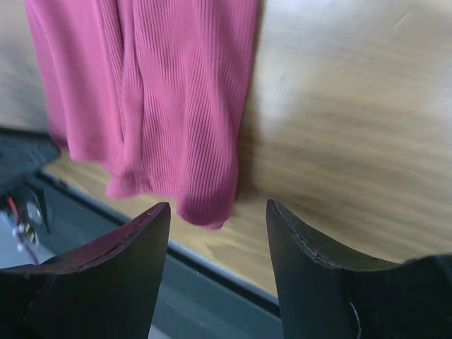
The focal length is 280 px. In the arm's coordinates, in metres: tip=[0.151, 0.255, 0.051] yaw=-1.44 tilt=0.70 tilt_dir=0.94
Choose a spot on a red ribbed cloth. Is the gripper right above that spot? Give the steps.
Red ribbed cloth: at (146, 77)
Going straight down, the gripper lands at: (227, 199)
Error right in the picture ≈ -0.056 m
Error up in the picture ≈ 0.063 m
Picture right, in the arm's axes = (cos(yaw), sin(yaw)) = (cos(-1.44), sin(-1.44)) = (0.130, -0.991)
Picture up, in the arm's axes = (-sin(yaw), cos(yaw)) = (0.991, 0.130)
Move = error right × picture right + error up × picture up = -0.056 × (0.130, -0.991) + 0.063 × (0.991, 0.130) = (0.055, 0.064) m
New position = tip + move = (0.151, 0.255) + (0.055, 0.064) = (0.206, 0.319) m
Distance to move = √(0.055² + 0.064²) = 0.084 m
Lined up (within 0.02 m)? 0.084 ≥ 0.02, so no
